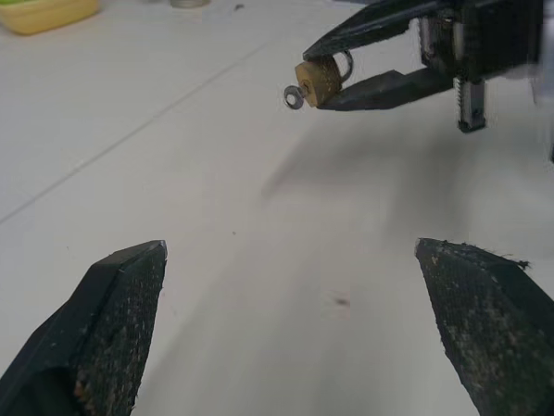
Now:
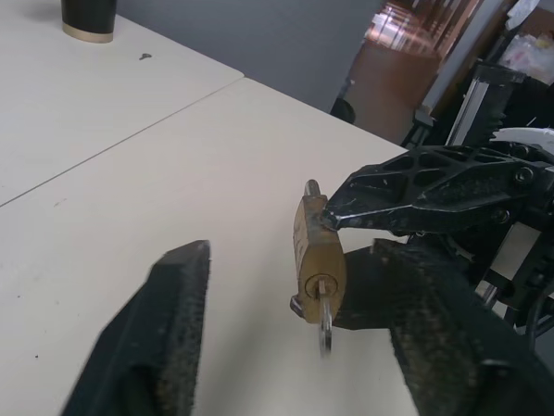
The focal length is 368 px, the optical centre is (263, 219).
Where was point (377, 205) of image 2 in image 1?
moved
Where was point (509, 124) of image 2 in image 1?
out of view
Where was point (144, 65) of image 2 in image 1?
[236, 17]
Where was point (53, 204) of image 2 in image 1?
[173, 121]
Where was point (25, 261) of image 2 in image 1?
[157, 156]
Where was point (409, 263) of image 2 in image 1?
on the gripper
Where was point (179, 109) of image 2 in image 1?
[270, 42]
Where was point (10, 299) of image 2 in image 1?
[150, 177]
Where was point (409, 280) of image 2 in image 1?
on the gripper
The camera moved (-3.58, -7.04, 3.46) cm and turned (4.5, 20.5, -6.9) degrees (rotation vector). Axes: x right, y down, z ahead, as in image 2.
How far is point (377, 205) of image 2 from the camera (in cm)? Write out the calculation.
Match in image 1: it moved, so can't triangulate
Depth ≈ 10.1 cm
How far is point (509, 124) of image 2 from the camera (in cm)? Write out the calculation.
Match in image 1: out of view, so can't triangulate
Depth ≈ 11.6 cm
